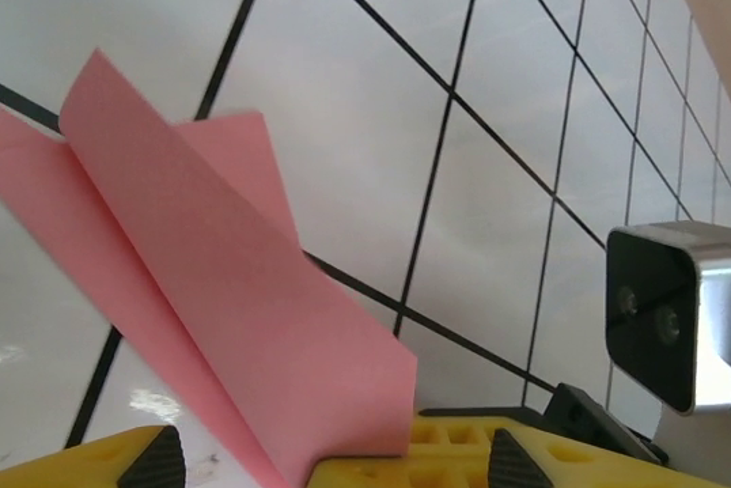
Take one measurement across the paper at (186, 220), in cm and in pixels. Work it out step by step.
True span ≈ 12.0 cm
Endpoints: (70, 92), (396, 453)
Apparent span = √((396 - 70)² + (453 - 92)²) = 486 px
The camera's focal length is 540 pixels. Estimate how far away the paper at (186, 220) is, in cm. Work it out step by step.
Distance from the camera = focal length · true span / apparent span = 540 · 12.0 / 486 = 13.3 cm
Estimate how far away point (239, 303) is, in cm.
13.1
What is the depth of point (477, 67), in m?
0.250
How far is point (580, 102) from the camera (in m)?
0.324
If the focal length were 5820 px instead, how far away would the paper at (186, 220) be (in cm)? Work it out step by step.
Distance from the camera = focal length · true span / apparent span = 5820 · 12.0 / 486 = 143.7 cm
